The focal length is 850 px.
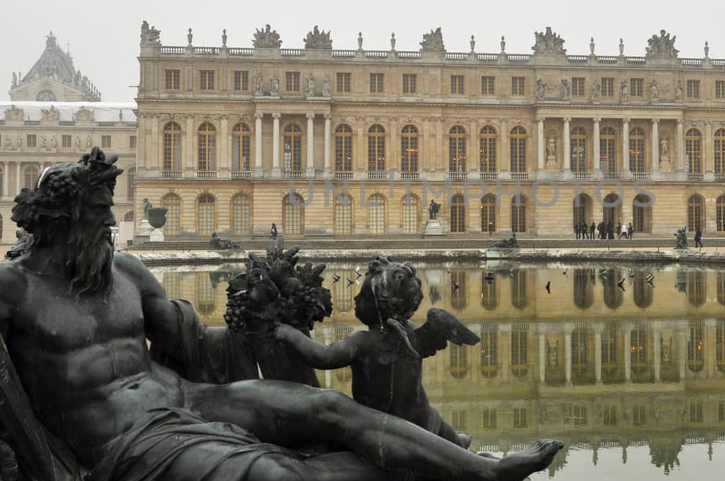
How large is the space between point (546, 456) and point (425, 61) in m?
55.1

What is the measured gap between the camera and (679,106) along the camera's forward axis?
2223 inches

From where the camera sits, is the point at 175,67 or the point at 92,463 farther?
the point at 175,67

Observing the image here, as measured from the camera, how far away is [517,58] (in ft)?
188

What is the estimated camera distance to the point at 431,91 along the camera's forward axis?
5677 cm

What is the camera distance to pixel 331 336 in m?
11.1

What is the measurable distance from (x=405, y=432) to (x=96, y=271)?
1.32m

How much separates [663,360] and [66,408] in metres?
7.32

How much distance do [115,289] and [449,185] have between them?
54318mm

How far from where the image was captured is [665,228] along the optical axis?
56.9 meters

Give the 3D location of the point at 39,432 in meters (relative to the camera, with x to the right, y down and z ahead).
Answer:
(-1.15, 0.69, 3.31)

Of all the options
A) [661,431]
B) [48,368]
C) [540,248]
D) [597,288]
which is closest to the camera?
[48,368]

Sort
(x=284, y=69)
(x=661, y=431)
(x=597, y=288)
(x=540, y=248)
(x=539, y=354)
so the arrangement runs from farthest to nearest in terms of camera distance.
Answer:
(x=284, y=69) → (x=540, y=248) → (x=597, y=288) → (x=539, y=354) → (x=661, y=431)

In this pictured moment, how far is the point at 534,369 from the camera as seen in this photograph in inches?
351

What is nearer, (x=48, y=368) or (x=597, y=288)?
(x=48, y=368)

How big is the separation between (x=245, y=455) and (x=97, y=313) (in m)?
0.80

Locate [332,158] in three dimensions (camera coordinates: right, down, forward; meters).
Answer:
(-1.91, -5.48, 56.93)

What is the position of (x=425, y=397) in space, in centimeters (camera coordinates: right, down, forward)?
(26, 63, 346)

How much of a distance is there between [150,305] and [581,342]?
317 inches

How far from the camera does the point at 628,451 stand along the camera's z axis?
5775mm

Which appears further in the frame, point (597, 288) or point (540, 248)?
point (540, 248)

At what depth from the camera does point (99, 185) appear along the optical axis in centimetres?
342

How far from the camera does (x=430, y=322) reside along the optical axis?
3417 millimetres
